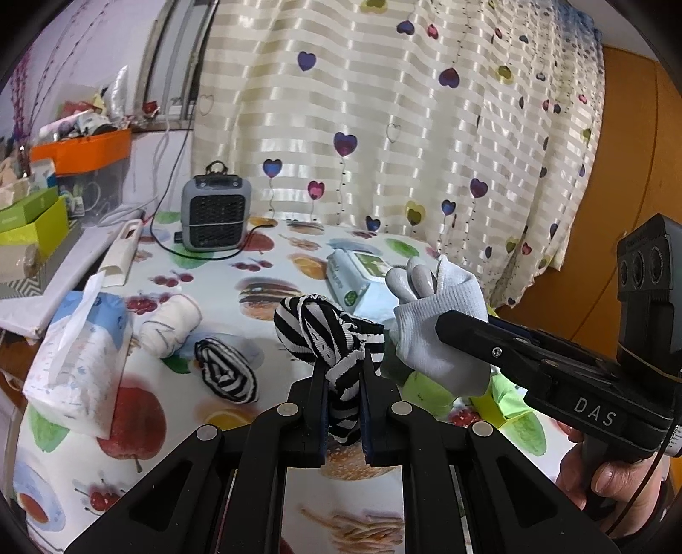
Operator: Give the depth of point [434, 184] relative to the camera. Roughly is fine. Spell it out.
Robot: Six hundred sixty-nine millimetres.
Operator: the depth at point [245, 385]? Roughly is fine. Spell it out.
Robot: Two hundred nineteen millimetres.
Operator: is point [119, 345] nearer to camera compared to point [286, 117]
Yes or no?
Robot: Yes.
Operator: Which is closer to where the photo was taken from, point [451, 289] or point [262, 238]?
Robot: Point [451, 289].
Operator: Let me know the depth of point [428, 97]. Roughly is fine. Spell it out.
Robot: Five hundred twenty-one millimetres.
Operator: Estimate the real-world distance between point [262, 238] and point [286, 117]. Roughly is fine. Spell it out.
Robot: Two hundred eighty-six millimetres.
